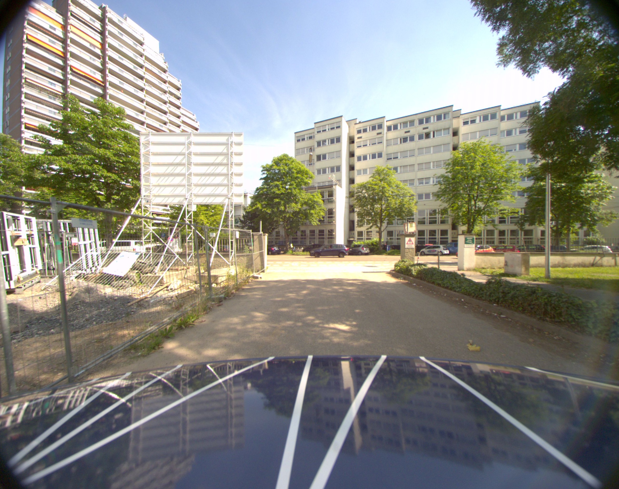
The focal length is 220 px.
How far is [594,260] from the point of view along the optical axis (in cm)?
1097

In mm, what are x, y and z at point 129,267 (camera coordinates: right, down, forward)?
(-6683, 739, 8027)

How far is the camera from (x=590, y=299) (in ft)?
18.7

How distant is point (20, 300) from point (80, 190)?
1193 centimetres

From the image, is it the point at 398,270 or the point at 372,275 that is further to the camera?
the point at 372,275

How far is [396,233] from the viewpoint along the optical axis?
41956 mm

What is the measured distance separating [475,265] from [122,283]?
50.3 ft

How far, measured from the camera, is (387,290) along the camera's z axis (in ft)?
24.4

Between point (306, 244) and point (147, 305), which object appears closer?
point (147, 305)

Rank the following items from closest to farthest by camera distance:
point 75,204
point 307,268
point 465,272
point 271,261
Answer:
point 465,272
point 307,268
point 271,261
point 75,204

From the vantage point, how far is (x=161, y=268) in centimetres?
894

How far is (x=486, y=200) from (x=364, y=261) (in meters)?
26.4

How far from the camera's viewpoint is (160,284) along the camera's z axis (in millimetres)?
7697

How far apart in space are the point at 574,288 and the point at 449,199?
27.9 m

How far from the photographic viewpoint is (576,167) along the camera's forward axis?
214 inches

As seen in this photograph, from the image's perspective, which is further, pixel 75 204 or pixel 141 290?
pixel 75 204

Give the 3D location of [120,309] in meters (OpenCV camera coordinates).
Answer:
(-4.84, 1.60, 5.55)

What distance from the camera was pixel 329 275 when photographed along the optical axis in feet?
36.3

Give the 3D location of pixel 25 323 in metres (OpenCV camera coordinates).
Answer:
(-6.05, 1.62, 4.61)

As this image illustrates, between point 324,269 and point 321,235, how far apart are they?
100ft

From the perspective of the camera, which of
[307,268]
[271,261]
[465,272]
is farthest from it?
[271,261]

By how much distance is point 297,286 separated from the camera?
323 inches

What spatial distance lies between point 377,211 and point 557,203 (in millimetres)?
20447
